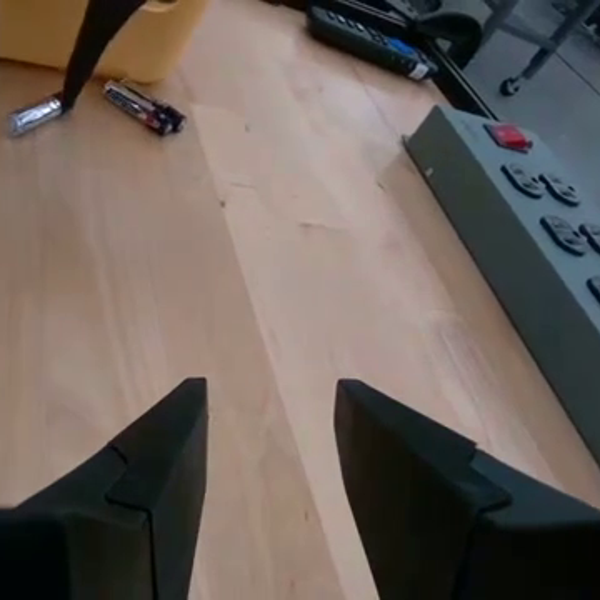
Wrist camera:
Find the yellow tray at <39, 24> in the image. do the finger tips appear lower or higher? Lower
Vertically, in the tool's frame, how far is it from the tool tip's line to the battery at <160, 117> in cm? Up: 4.7 centimetres
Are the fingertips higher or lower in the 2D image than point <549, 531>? Higher
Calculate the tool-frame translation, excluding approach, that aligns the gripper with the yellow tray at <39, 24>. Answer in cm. Left: 10.3 centimetres, then up: 9.2 centimetres
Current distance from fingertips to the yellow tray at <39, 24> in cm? 24.9 centimetres
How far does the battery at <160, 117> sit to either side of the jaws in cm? Left: 4.5 centimetres
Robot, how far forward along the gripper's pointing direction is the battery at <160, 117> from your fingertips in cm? 22.3 centimetres
